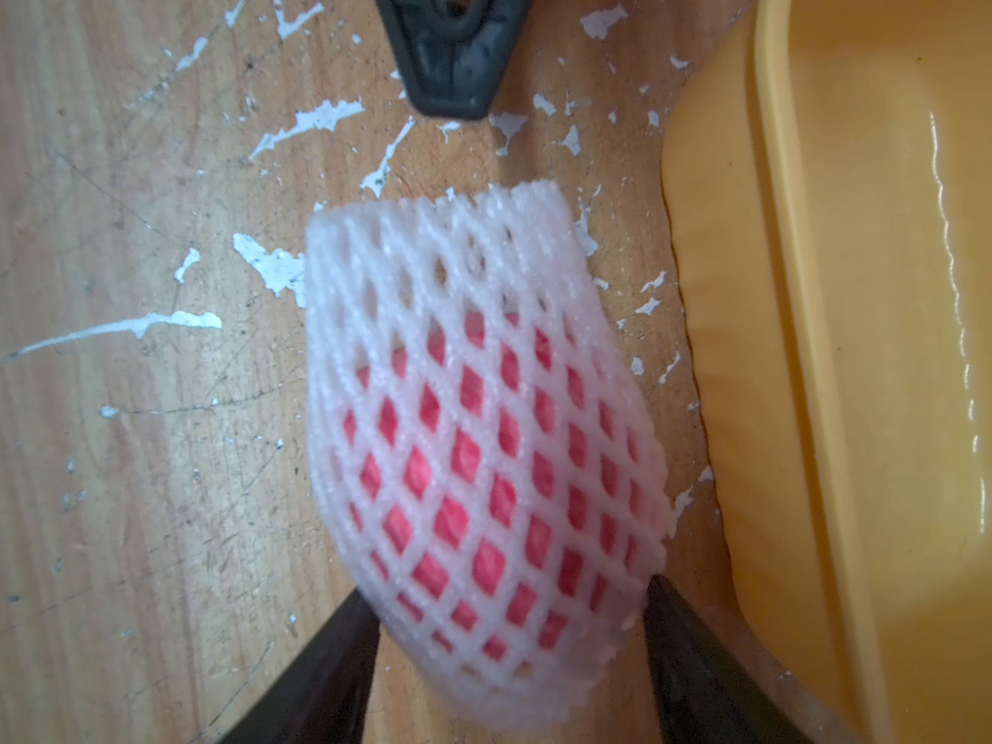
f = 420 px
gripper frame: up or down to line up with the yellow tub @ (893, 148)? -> Up.
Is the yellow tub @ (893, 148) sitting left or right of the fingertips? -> Right.
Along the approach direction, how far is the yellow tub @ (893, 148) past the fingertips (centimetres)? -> Roughly 14.4 cm.
